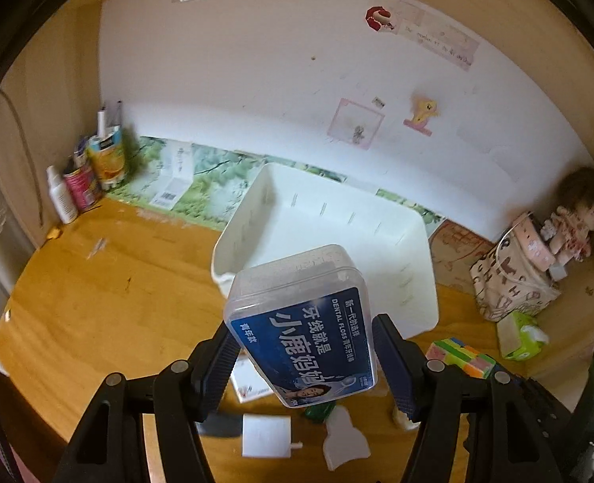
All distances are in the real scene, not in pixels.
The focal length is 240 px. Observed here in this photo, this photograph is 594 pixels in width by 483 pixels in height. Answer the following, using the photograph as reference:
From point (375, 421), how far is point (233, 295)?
30.0 cm

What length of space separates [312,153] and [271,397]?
371mm

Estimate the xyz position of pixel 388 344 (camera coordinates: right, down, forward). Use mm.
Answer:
(36, 41, 87)

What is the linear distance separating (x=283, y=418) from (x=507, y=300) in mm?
462

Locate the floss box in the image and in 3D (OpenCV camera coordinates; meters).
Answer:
[300,327], at (0.001, 0.033, 0.090)

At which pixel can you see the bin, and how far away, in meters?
(384, 244), 0.468 meters

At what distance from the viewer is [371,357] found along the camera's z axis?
102mm

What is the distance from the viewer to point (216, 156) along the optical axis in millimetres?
424

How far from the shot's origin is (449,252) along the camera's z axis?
18.65 inches

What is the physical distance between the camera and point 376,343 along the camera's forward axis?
99 millimetres

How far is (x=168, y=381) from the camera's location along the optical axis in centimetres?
6.3

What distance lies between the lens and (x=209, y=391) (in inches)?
2.68

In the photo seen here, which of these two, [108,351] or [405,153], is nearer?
[108,351]

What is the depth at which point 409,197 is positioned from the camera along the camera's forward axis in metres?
0.407

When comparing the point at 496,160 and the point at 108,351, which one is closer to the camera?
the point at 108,351

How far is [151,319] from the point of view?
0.284m

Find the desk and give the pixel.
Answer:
(106, 288)

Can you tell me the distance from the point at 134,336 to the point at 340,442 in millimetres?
299

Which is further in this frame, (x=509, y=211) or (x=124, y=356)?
(x=509, y=211)

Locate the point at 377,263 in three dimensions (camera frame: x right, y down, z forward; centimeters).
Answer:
(14.9, 3.9, 43.3)
